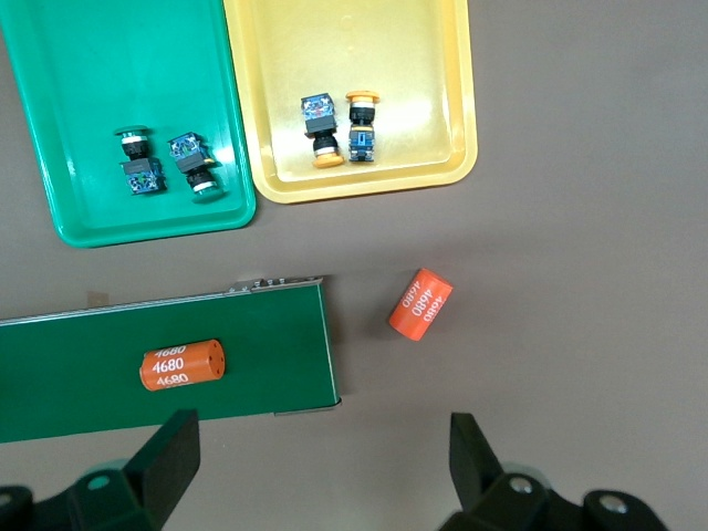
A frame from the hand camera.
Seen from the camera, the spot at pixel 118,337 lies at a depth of 50.0 centimetres.
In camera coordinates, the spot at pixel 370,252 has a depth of 54.7 centimetres.
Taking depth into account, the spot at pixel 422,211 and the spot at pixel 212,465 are 46.1 centimetres apart.
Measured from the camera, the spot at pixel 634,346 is 56.2 centimetres away.
